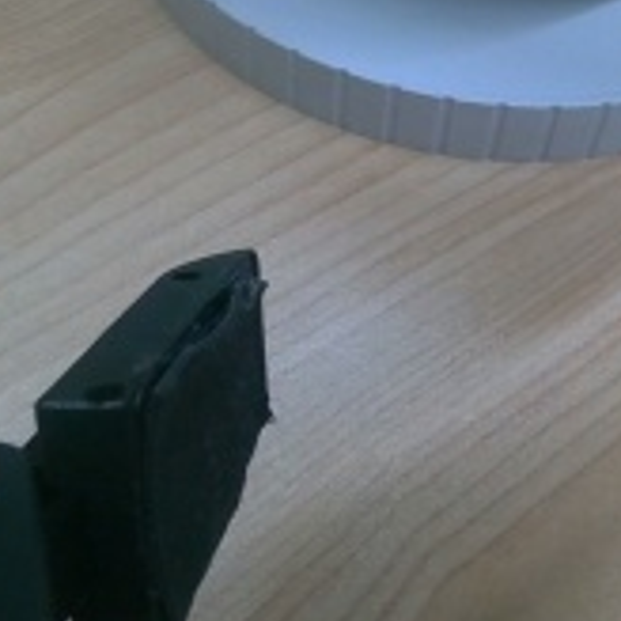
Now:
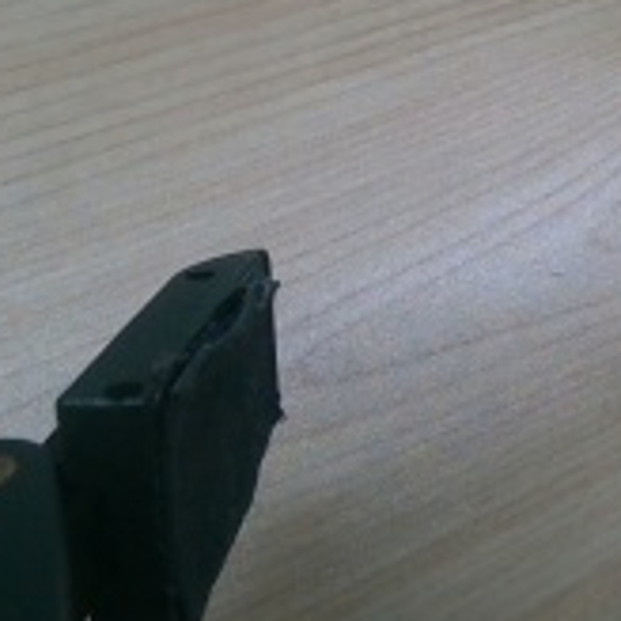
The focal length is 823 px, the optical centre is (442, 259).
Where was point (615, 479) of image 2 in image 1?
out of view
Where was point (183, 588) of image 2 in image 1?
on the gripper
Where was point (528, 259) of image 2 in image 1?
out of view
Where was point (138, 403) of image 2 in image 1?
on the gripper
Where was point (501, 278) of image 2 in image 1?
out of view
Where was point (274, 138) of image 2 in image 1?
out of view
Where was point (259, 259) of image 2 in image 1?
on the gripper
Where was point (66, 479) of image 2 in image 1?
on the gripper
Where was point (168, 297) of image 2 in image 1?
on the gripper
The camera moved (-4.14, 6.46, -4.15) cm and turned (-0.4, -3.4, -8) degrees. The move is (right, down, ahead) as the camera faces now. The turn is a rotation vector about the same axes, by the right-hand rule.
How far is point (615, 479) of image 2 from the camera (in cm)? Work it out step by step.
Match in image 1: out of view, so can't triangulate
Depth by eye ≈ 12.8 cm
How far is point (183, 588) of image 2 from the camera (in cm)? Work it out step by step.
Match in image 1: it moves with the camera, so can't triangulate
Depth by eye ≈ 7.0 cm
